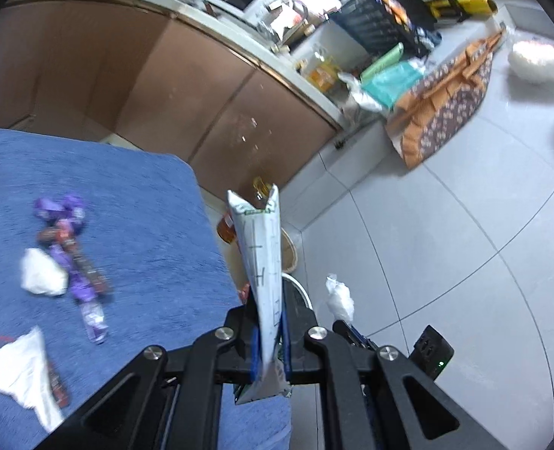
The estimated depth of the spot at 270,157 from the camera is 1.043 m.
From the viewpoint of this photo, the spot at 427,247 is 0.526 m away.
Measured from the camera, the closer of the spot at 457,235 and the spot at 122,263 is the spot at 122,263.
From the spot at 122,263 to the spot at 270,157 it is 0.863 m.
The camera sees the spot at 233,115 at a depth of 0.909 m.
Going straight from the spot at 344,315 to the spot at 427,247 covers 0.408 m.
From the lens, the spot at 344,315 is about 0.273 m away.
Looking through the camera, the spot at 251,266 is about 0.091 m away.
